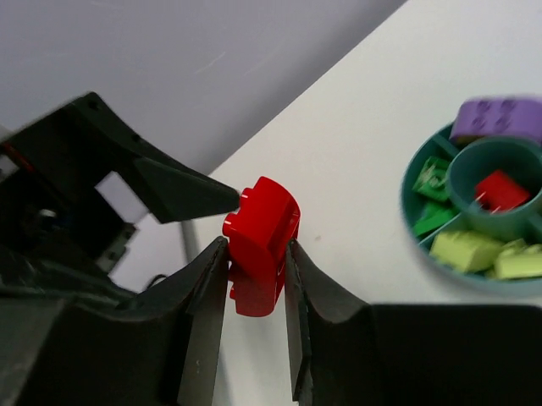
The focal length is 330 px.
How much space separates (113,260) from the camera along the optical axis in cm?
22.6

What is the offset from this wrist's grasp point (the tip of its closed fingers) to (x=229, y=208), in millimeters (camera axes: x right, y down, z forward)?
(-21, -16, 67)

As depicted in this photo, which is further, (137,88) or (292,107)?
(292,107)

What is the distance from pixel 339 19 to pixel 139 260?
58.6 cm

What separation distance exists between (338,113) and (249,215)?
1.369 ft

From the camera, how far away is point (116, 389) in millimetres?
45

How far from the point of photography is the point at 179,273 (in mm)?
100

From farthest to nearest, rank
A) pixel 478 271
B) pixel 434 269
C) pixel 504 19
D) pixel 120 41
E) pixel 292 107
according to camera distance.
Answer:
1. pixel 292 107
2. pixel 120 41
3. pixel 504 19
4. pixel 434 269
5. pixel 478 271

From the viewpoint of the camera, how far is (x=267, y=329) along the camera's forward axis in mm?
447

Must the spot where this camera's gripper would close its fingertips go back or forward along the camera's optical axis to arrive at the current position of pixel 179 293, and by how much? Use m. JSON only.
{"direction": "back", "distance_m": 0.065}

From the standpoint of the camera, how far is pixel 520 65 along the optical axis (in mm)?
367

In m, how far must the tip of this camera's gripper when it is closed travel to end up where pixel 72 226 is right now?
0.134

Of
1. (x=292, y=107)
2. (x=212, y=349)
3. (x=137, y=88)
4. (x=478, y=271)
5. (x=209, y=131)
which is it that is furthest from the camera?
(x=209, y=131)

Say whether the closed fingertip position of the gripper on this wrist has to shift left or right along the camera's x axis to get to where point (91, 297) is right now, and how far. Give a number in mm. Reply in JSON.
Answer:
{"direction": "left", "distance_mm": 72}

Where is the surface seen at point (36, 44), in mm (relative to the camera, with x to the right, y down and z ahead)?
(-314, -219, 439)

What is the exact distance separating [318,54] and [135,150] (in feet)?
1.502

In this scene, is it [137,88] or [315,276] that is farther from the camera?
[137,88]

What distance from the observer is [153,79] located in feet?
1.711

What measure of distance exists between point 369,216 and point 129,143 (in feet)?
0.983

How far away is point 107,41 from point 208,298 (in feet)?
1.640

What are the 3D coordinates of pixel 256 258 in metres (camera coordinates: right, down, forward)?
(-0.006, 0.020, 0.129)

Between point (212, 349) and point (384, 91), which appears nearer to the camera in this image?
point (212, 349)

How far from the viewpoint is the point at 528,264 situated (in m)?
0.225

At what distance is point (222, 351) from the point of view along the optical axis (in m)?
0.481

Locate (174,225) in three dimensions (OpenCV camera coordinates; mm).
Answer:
(-190, 34, 653)

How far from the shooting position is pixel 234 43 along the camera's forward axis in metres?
0.514

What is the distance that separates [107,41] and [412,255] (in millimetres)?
491
